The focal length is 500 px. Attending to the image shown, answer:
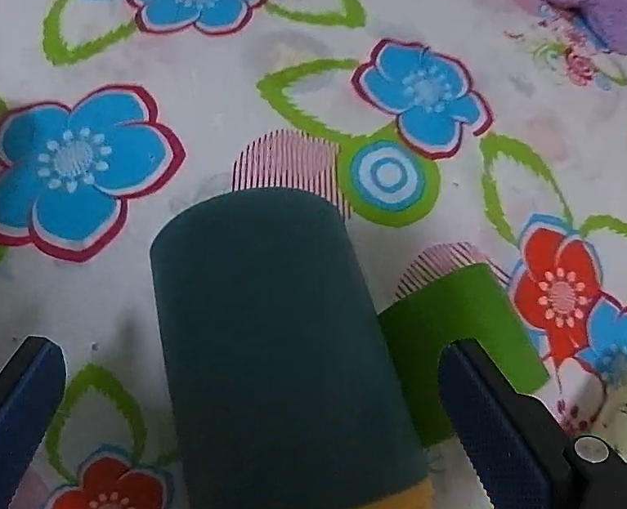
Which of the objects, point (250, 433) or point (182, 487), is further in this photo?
point (182, 487)

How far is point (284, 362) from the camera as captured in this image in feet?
0.412

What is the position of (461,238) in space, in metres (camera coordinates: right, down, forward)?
(0.067, -0.006, 0.221)

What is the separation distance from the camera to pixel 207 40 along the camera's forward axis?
0.792 feet

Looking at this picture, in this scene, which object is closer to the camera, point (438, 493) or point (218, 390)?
point (218, 390)

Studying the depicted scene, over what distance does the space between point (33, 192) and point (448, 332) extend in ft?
0.554

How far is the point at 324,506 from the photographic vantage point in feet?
0.356

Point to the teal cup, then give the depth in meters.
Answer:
[288, 391], 0.122 meters

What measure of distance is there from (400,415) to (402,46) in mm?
216

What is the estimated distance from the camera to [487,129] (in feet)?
0.840

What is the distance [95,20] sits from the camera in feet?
0.767

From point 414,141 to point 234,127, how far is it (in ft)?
0.288

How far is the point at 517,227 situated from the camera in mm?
231

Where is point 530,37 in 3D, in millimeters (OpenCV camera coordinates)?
(159, -149, 311)

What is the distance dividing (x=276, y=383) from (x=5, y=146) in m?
0.166

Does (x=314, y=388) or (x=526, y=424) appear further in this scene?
(x=314, y=388)

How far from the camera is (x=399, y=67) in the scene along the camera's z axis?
262 millimetres

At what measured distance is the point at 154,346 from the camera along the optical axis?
0.173m
